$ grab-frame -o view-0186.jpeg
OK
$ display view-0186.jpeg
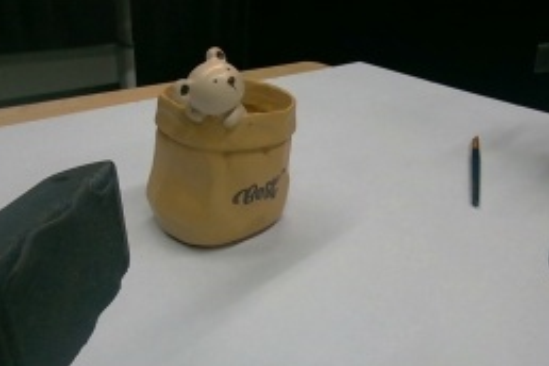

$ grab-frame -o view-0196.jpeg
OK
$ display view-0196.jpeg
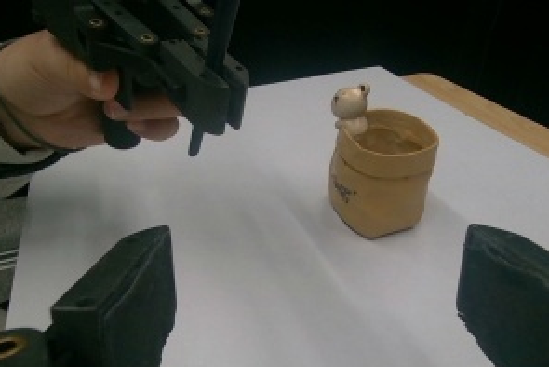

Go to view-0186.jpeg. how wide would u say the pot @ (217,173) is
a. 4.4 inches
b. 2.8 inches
b.
